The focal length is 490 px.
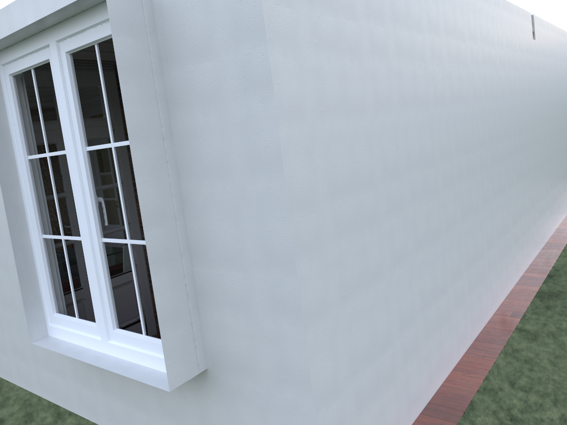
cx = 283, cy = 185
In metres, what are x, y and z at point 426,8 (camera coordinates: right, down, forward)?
(1.02, -1.26, 3.49)

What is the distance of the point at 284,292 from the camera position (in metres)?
2.24

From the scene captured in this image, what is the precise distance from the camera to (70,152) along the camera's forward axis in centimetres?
291

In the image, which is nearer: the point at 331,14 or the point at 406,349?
the point at 331,14

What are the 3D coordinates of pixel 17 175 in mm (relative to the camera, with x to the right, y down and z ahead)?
(-1823, -65, 3366)

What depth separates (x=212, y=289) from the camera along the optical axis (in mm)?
2539

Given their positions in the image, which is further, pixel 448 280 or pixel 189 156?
pixel 448 280

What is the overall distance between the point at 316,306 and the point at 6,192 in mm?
2323

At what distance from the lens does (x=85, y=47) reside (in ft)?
8.85

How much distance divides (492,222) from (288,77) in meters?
3.20

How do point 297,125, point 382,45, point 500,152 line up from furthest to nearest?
1. point 500,152
2. point 382,45
3. point 297,125

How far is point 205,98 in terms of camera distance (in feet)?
7.69

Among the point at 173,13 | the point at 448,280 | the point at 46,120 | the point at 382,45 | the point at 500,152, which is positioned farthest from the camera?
the point at 46,120

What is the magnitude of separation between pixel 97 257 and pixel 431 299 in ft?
7.24

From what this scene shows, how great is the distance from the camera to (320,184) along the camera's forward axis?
2.35m

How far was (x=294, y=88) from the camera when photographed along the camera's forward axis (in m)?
2.21

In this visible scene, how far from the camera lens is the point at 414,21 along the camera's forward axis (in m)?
3.31

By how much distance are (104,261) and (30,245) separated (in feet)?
2.75

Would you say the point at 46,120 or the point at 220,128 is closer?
the point at 220,128

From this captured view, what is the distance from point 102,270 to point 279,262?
1286mm

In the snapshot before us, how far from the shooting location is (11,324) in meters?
4.21

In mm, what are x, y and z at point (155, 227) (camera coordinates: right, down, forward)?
(-634, 212, 2437)

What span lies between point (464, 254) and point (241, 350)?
2241 mm
